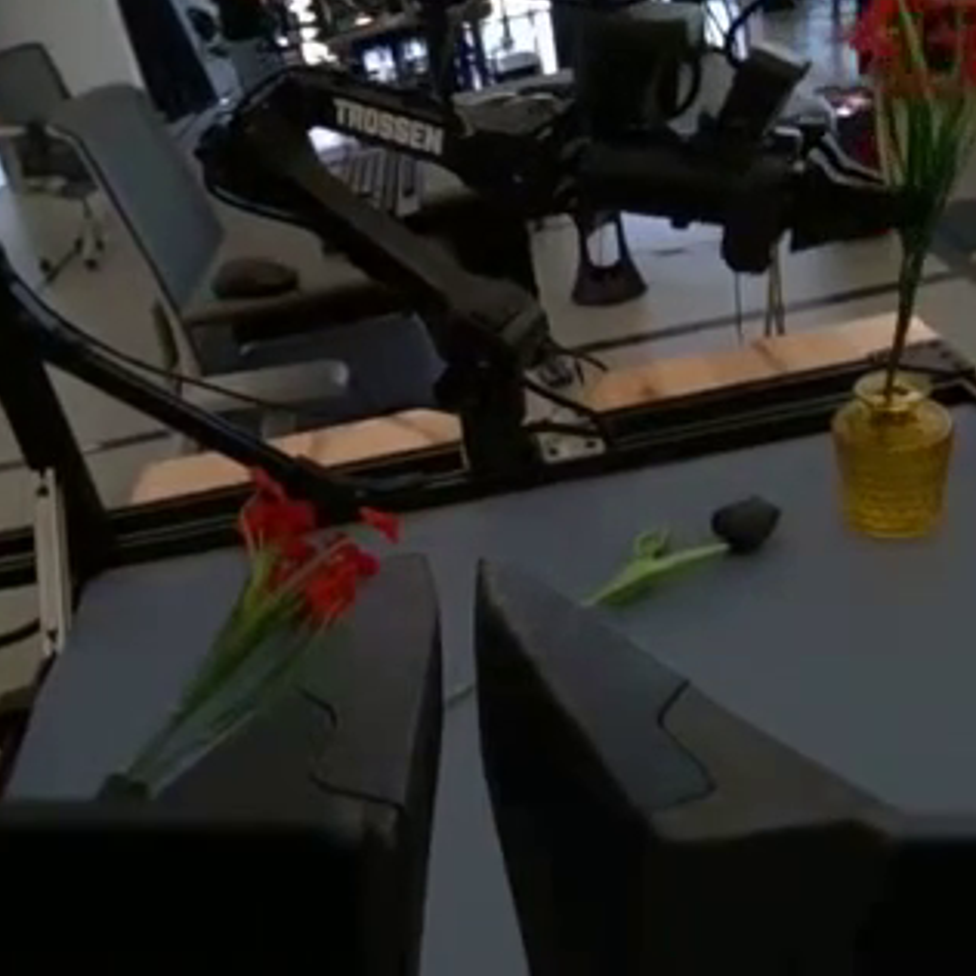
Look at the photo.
Estimate the camera's range to the dark bloom at 742,523. In millimetres, please. Roughly is fine. Don't use digits.
six hundred eighty-five millimetres

Work out how long the gold vase is. In millimetres, please. Roughly is fine. Don't use digits.
one hundred three millimetres

